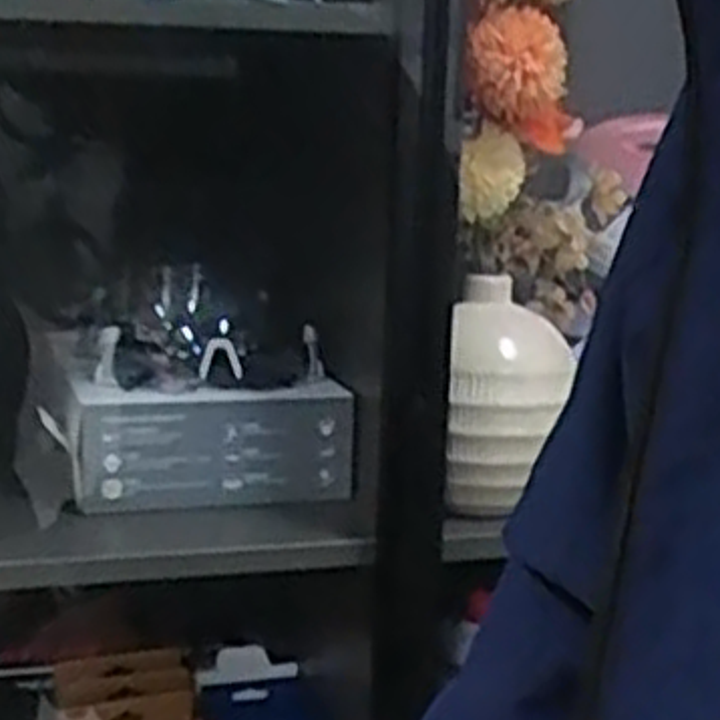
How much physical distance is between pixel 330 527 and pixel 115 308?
0.857 ft

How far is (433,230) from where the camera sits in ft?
2.45

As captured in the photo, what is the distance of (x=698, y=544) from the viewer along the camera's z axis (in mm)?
318

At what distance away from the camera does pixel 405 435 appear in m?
0.77

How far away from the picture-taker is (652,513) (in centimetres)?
33.0

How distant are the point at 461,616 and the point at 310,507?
0.490ft

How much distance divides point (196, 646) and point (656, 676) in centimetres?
77.9

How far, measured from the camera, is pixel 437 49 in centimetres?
72.8

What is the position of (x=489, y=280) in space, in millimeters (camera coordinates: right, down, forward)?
(83, -51, 844)

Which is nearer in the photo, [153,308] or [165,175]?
[153,308]

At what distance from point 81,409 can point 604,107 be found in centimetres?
44.0

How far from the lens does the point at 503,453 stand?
821mm

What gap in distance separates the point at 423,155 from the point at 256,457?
0.23 meters

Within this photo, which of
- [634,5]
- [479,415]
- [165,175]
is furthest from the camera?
[165,175]

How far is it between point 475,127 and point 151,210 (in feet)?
2.19

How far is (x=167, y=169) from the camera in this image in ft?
4.13

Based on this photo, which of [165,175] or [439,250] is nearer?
[439,250]

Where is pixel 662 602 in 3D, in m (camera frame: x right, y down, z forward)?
(0.076, 0.061, 0.329)

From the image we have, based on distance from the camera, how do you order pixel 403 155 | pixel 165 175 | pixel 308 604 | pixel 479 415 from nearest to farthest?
pixel 403 155, pixel 479 415, pixel 308 604, pixel 165 175

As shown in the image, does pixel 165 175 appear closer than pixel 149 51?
No

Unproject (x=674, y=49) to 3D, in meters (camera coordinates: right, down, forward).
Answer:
(0.231, -0.228, 0.970)

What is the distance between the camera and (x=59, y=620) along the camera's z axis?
100.9cm

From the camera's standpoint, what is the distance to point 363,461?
2.858 feet
